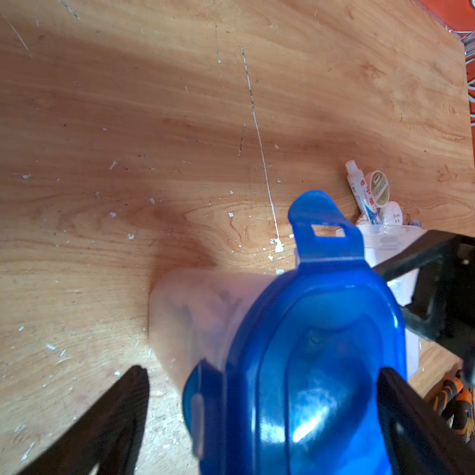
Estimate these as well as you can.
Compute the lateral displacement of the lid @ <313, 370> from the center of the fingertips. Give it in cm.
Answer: 1.5 right
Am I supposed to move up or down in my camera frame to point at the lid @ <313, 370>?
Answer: up
